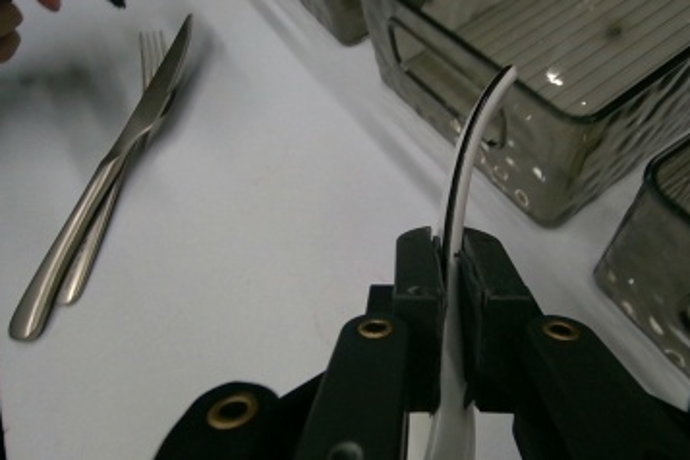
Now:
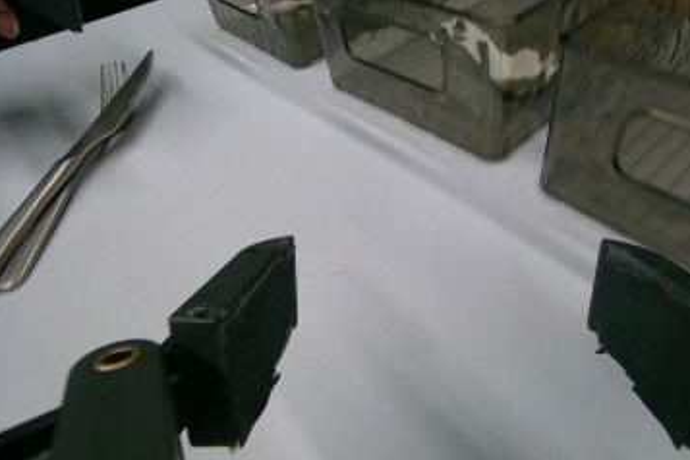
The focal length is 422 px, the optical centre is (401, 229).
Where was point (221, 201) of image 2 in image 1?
[254, 231]
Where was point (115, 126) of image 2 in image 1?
[154, 119]
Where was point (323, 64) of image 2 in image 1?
[371, 46]
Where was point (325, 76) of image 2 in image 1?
[373, 63]
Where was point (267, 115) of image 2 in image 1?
[308, 113]
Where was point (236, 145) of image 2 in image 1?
[273, 154]
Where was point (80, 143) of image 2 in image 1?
[121, 139]
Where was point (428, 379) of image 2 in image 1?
out of view
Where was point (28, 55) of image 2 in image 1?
out of view
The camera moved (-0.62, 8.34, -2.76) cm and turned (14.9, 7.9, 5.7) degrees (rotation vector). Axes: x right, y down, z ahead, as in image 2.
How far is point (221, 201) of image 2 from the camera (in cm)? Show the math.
Match in image 1: (254, 231)
Lens distortion: small
With the camera's turn undone = (254, 231) rotated by (-14.9, -7.9, -5.7) degrees = (184, 367)
Disparity in y = 367 - 201 = 166 px
Pixels from centre = 367 - 229 = 138 px
Depth = (focal length * move down - pixels from centre * move ahead) / disparity = (422 * 8.34 - 138 * (-2.76)) / 166 = (3519.48 - (-380.88)) / 166 = 3900.36 / 166 = 23.5 cm
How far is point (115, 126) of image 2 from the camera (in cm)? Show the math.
Match in image 1: (154, 119)
Lens distortion: small
With the camera's turn undone = (154, 119) rotated by (-14.9, -7.9, -5.7) degrees = (72, 256)
Disparity in y = 256 - 126 = 130 px
Pixels from centre = 256 - 229 = 27 px
Depth = (focal length * move down - pixels from centre * move ahead) / disparity = (422 * 8.34 - 27 * (-2.76)) / 130 = (3519.48 - (-74.52)) / 130 = 3594 / 130 = 27.6 cm
